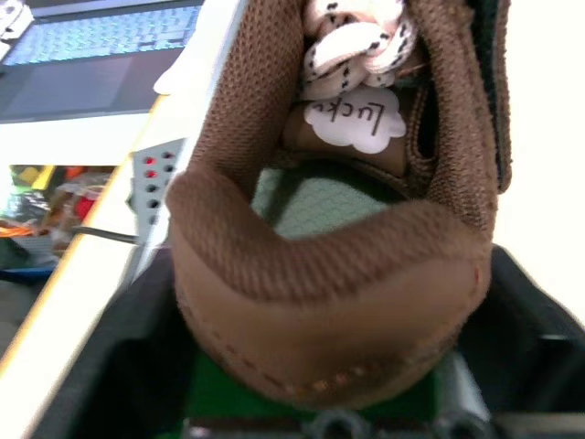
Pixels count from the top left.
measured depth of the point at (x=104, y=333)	6.1cm
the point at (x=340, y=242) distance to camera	6.2cm
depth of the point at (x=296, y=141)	9.6cm
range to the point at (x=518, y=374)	6.5cm
